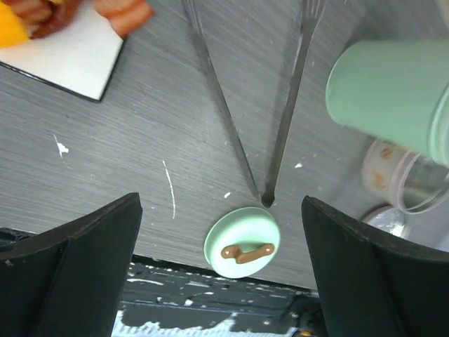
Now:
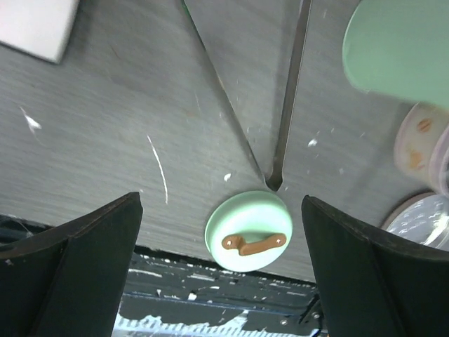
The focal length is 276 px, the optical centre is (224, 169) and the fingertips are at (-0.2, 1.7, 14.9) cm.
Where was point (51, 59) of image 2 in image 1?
[93, 97]
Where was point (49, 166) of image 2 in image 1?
[72, 187]
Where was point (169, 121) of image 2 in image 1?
[182, 148]
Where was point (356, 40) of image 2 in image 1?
[337, 85]
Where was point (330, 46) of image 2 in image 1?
[316, 89]
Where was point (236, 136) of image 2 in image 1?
[237, 161]
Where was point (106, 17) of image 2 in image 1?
[138, 61]
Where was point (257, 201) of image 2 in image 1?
[252, 216]
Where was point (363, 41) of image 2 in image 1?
[343, 87]
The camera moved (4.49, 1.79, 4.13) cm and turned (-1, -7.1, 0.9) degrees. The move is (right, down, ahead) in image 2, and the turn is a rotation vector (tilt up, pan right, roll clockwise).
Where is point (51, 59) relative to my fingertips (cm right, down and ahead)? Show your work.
Match in image 1: (93, 97)
Lens distortion: small
Without the rotation = (93, 97) rotated by (1, 7.1, -0.9) degrees = (131, 97)
Parallax in x = 131 − 51 = 80 px
Pixels from centre = 131 − 224 = -93 px
Depth = (focal length × move right − pixels from centre × move ahead) ÷ parallax = (276 × 4.49 − (-93) × 4.13) ÷ 80 = (1239.24 − (-384.09)) ÷ 80 = 1623.33 ÷ 80 = 20.3 cm
Right of the camera ≈ -13.0 cm
Down from the camera ≈ -8.2 cm
From the fingertips = (right, down, depth) − fingertips = (-13.0, -8.2, 20.3) − (-0.2, 1.7, 14.9) = (-12.8, -9.9, 5.4) cm
Is that point where the fingertips would close? no
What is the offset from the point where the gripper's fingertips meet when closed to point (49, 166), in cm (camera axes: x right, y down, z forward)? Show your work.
Match in image 1: (72, 187)
Lens distortion: small
Without the rotation = (72, 187) rotated by (1, 7.1, -0.9) degrees = (114, 183)
Parallax in x = 114 − 49 = 65 px
Pixels from centre = 114 − 224 = -110 px
Depth = (focal length × move right − pixels from centre × move ahead) ÷ parallax = (276 × 4.49 − (-110) × 4.13) ÷ 65 = (1239.24 − (-454.3)) ÷ 65 = 1693.54 ÷ 65 = 26.1 cm
Right of the camera ≈ -16.8 cm
Down from the camera ≈ -0.3 cm
From the fingertips = (right, down, depth) − fingertips = (-16.8, -0.3, 26.1) − (-0.2, 1.7, 14.9) = (-16.6, -2.0, 11.2) cm
Is that point where the fingertips would close? no
